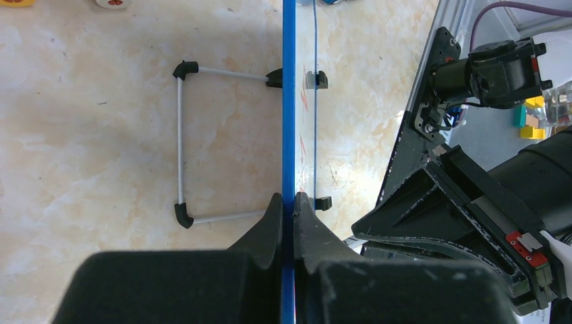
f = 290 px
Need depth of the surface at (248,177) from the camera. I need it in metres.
about 0.321 metres

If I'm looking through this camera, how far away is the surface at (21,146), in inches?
about 8.6 inches

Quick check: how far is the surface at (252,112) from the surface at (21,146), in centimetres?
about 19.7 centimetres

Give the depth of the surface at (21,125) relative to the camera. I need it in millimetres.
about 217 millimetres

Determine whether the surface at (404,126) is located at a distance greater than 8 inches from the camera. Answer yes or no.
yes

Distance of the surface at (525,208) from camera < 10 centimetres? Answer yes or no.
no

